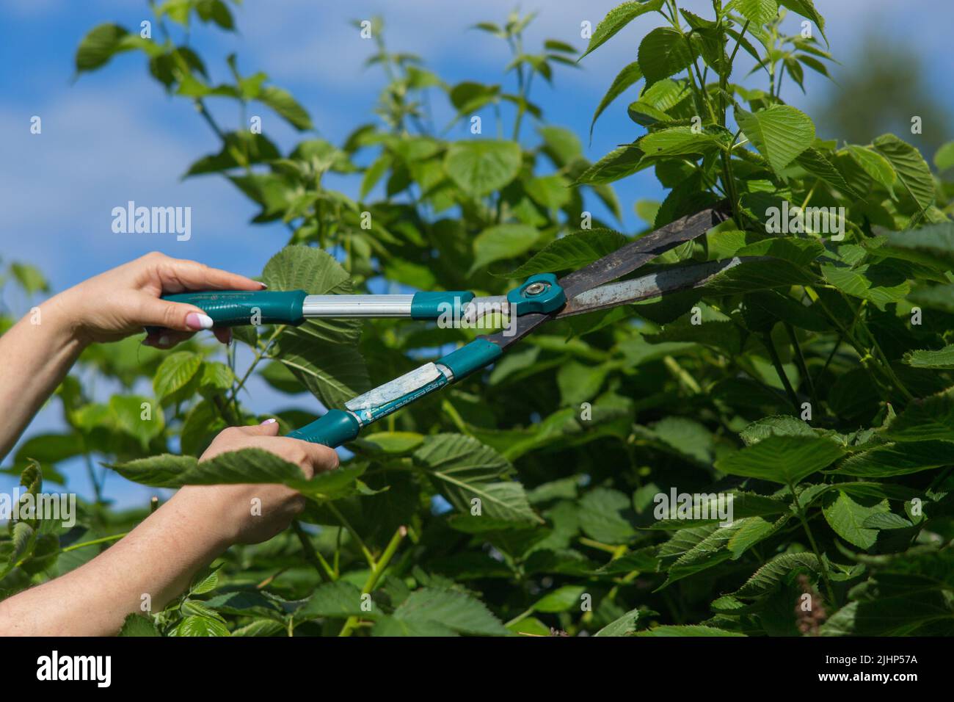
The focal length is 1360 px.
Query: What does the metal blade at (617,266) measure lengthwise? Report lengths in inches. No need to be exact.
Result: It measures roughly 9 inches.
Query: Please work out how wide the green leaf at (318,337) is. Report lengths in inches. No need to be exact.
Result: Just about 3 inches.
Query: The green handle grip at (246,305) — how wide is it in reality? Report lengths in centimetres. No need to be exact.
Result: Around 3 centimetres across.
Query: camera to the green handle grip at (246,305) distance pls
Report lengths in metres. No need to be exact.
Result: I'd estimate 1.17 metres.
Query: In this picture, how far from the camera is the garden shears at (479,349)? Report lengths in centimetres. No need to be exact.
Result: The depth is 111 centimetres.
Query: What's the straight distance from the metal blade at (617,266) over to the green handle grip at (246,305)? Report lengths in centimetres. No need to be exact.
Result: It comes to 32 centimetres.
